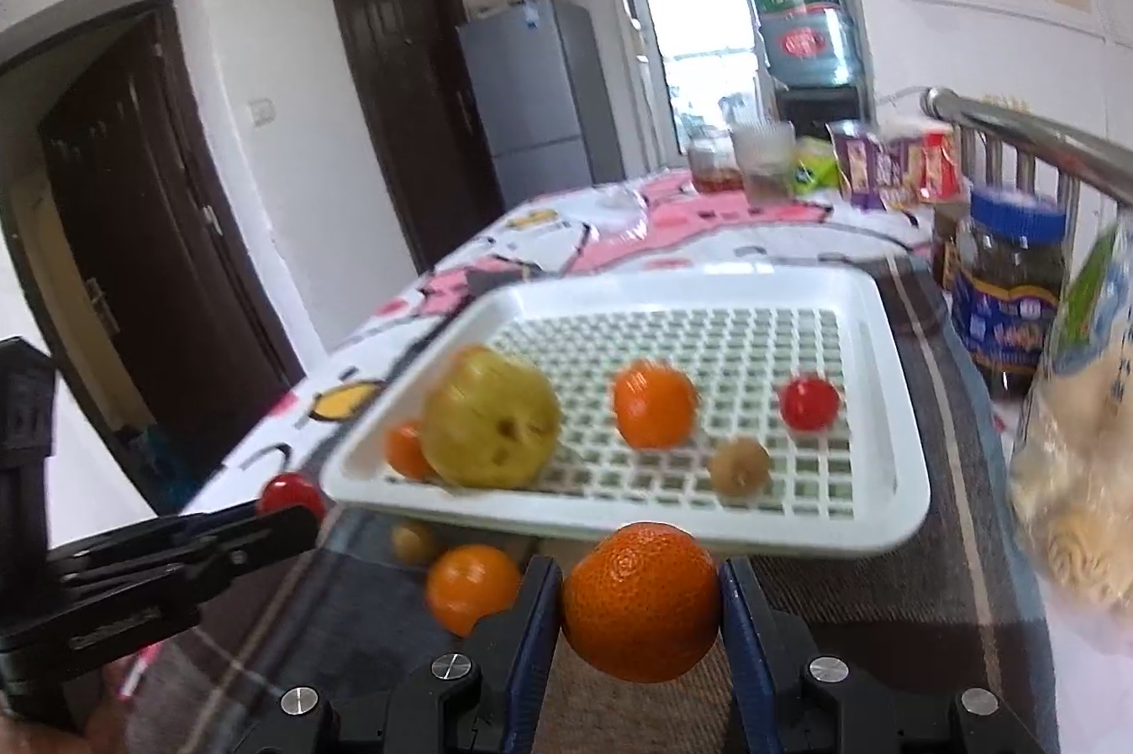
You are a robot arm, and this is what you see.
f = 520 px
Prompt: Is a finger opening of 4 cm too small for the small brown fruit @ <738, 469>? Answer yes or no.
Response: No.

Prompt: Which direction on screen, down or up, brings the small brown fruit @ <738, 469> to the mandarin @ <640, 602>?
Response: down

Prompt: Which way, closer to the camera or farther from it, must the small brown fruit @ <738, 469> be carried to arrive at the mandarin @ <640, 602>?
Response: closer

